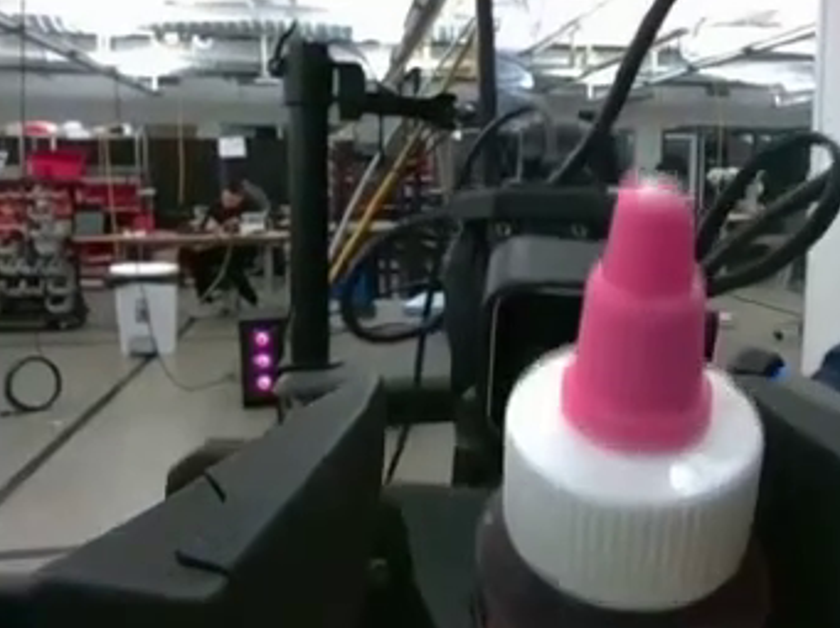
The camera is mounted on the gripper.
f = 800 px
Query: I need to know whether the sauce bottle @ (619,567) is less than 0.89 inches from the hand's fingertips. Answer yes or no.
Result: no
